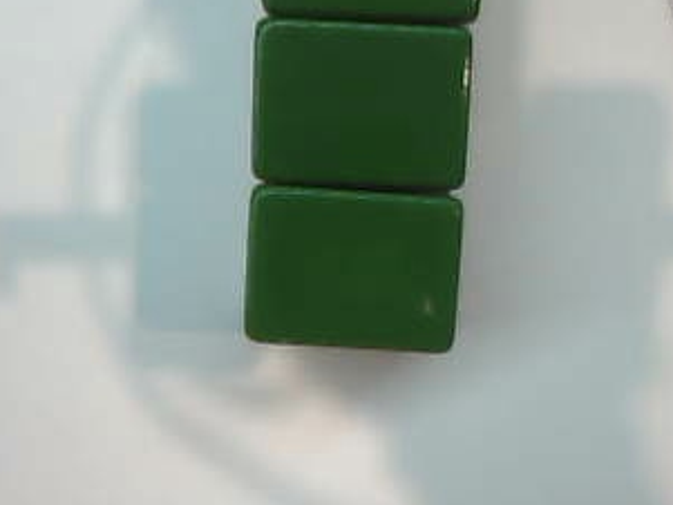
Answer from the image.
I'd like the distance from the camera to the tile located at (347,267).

20.6 cm

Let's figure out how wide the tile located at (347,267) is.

4.2 cm

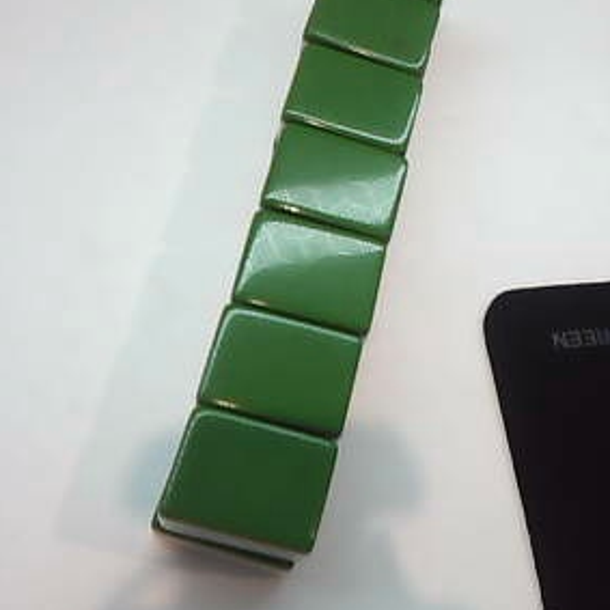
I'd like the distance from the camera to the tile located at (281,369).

28.8 cm

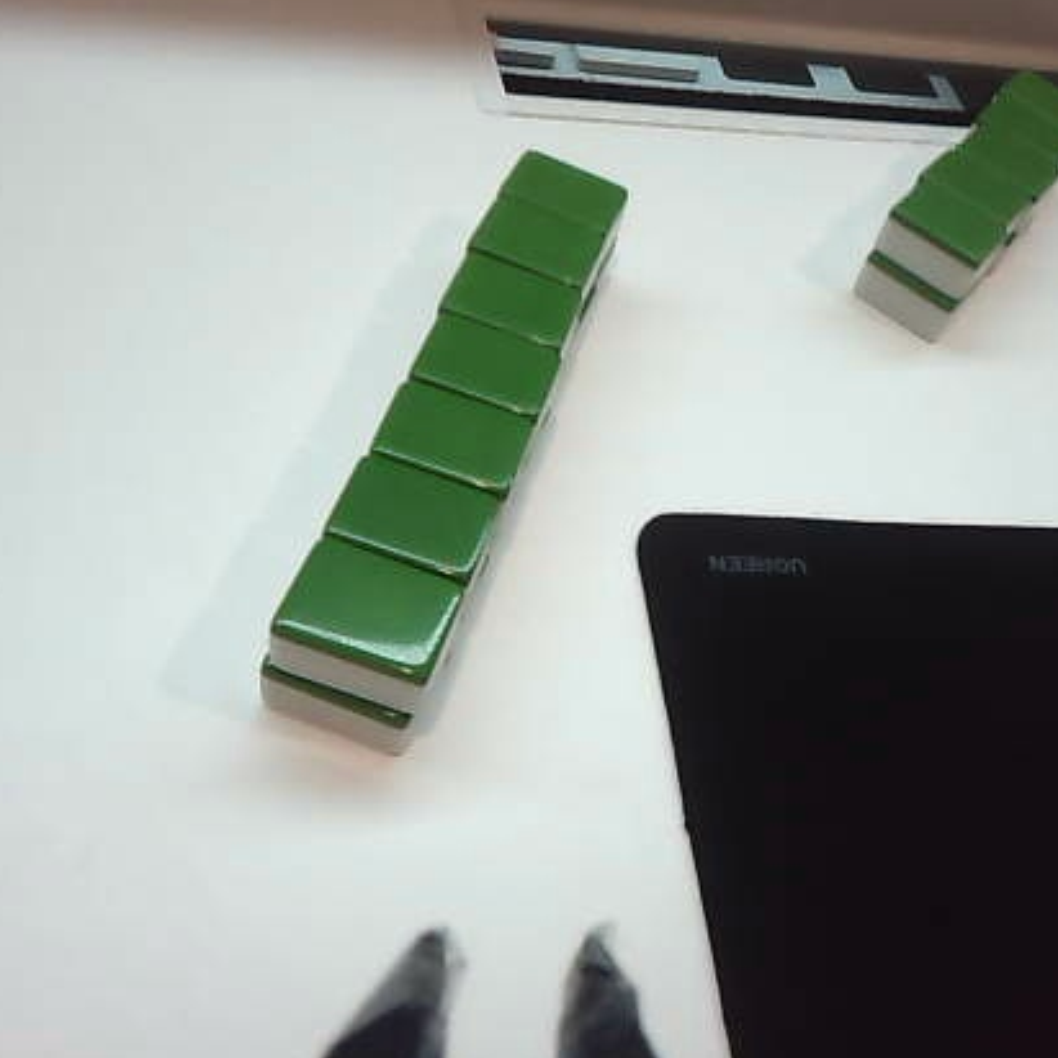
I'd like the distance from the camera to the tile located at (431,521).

33.3 cm

